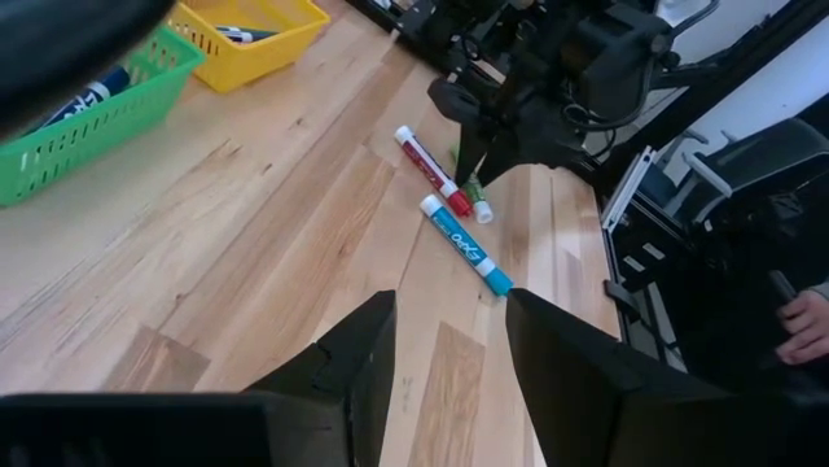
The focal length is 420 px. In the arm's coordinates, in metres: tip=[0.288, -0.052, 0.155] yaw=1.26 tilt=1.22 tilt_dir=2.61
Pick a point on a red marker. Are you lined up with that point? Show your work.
Red marker: at (416, 151)
Spot straight below the gripper: below the image
Offset right in the image ≈ 0.068 m
Offset up in the image ≈ 0.327 m
Image right, in the arm's axes = (cos(yaw), sin(yaw)) = (cos(1.26), sin(1.26)) = (0.306, 0.952)
Image up, in the arm's axes = (-sin(yaw), cos(yaw)) = (-0.952, 0.306)
Move = offset right * image right + offset up * image up = 0.068 * (0.306, 0.952) + 0.327 * (-0.952, 0.306) = (-0.290, 0.165) m
Goal = tip + move = (0.288, -0.052) + (-0.290, 0.165) = (-0.002, 0.113) m
Length of the move = sqrt((-0.290)^2 + 0.165^2) = 0.334 m
Lined up (within 0.02 m)? 0.334 >= 0.02, so no
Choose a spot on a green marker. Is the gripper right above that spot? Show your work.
Green marker: at (473, 190)
Spot straight below the gripper: below the image
Offset right in the image ≈ 0.144 m
Offset up in the image ≈ 0.311 m
Image right, in the arm's axes = (cos(yaw), sin(yaw)) = (cos(1.26), sin(1.26)) = (0.306, 0.952)
Image up, in the arm's axes = (-sin(yaw), cos(yaw)) = (-0.952, 0.306)
Move = offset right * image right + offset up * image up = 0.144 * (0.306, 0.952) + 0.311 * (-0.952, 0.306) = (-0.252, 0.232) m
Goal = tip + move = (0.288, -0.052) + (-0.252, 0.232) = (0.036, 0.180) m
Length of the move = sqrt((-0.252)^2 + 0.232^2) = 0.343 m
Lined up (within 0.02 m)? 0.343 >= 0.02, so no
